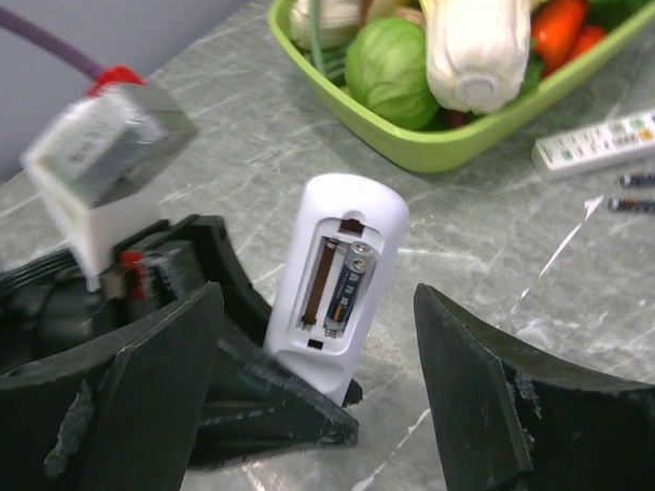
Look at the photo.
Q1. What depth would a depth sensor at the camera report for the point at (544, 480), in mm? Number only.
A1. 63

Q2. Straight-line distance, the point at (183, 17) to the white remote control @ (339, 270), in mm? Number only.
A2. 540

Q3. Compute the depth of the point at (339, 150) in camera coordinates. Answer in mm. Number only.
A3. 435

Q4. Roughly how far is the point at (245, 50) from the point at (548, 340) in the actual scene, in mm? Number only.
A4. 473

